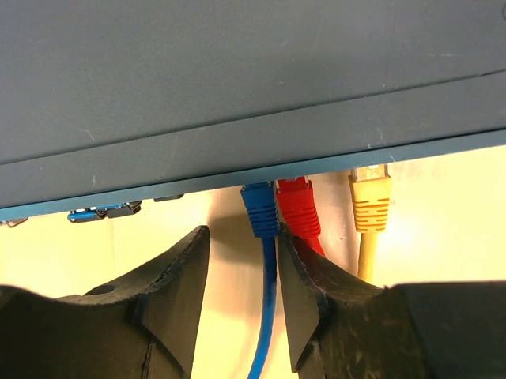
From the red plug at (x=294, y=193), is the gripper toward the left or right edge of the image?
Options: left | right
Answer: left
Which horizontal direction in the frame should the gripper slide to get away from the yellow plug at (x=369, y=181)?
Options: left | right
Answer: left
